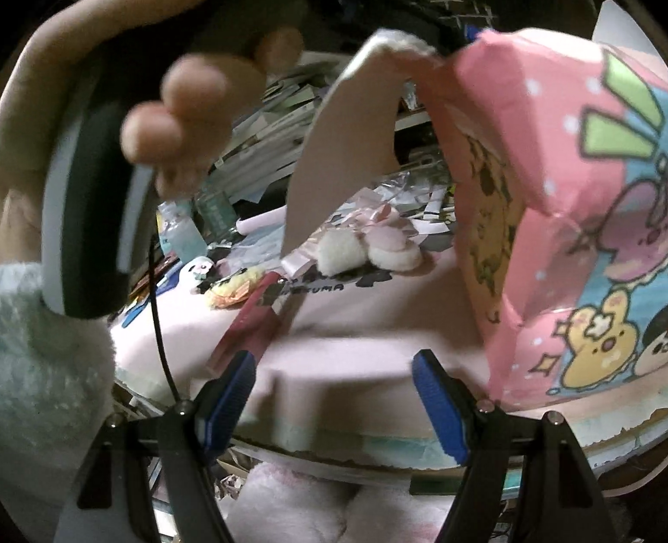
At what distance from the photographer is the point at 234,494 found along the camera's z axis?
588mm

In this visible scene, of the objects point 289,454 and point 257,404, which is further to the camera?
point 257,404

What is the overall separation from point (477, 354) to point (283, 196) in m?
0.302

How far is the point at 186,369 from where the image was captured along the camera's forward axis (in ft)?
0.597

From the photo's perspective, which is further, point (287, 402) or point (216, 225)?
point (216, 225)

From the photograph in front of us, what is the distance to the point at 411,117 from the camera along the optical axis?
0.267 meters

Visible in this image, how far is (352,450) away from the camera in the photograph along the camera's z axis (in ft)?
0.332

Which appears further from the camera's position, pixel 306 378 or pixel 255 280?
pixel 255 280

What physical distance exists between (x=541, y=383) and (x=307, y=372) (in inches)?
4.82

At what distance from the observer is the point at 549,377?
2.38 inches

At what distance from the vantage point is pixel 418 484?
3.58 inches

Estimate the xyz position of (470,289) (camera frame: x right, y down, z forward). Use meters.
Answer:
(0.078, 0.009, 0.138)

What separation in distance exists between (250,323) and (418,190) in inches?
9.10

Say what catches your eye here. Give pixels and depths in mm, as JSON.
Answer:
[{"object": "pink counter", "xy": [336, 358], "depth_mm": 150}]

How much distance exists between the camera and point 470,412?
0.221 feet

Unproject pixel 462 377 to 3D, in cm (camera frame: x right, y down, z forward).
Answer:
(6.3, 5.1, 11.1)

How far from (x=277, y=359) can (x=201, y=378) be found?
67mm

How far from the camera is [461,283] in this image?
0.530ft
